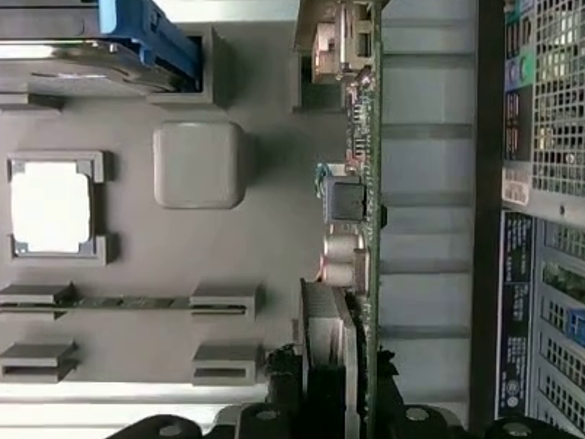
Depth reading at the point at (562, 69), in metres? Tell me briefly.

Roughly 0.240 meters.

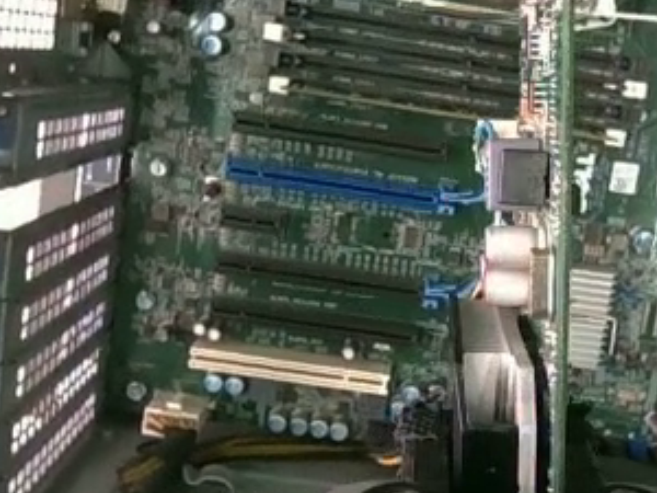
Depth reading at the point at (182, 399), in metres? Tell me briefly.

Roughly 0.388 meters.

